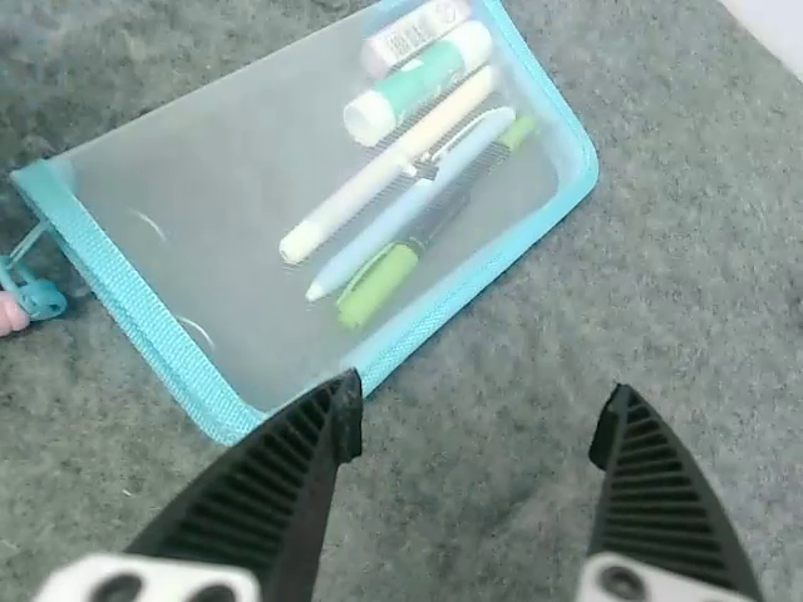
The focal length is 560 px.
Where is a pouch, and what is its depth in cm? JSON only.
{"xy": [250, 238], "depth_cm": 21.9}
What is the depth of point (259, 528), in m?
0.085
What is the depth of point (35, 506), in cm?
17.3
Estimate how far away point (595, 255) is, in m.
0.282
